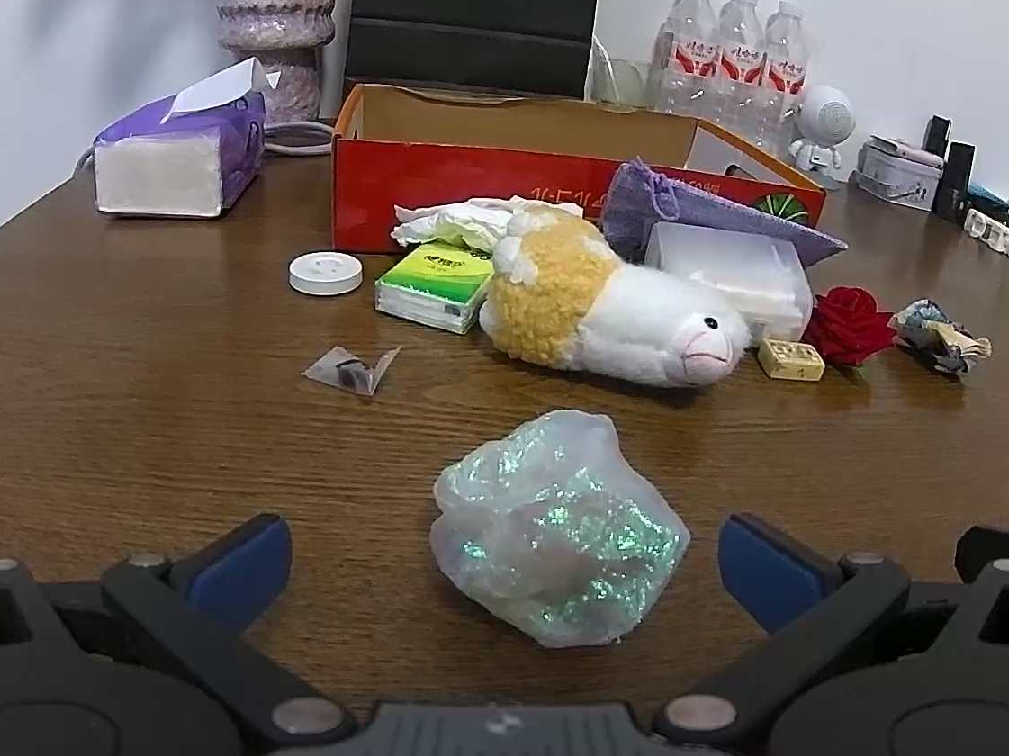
how wide the glittery plastic bag @ (547, 530) is? No need to be exact. Write numbers in words.
=> fifty-five millimetres
Find which of the glittery plastic bag @ (547, 530) and the cardboard box @ (418, 148) lies farther from the camera.
=> the cardboard box
Depth reading at the purple tissue pack @ (187, 153)? No need to be exact. Write numbers in words.
=> three hundred ninety-seven millimetres
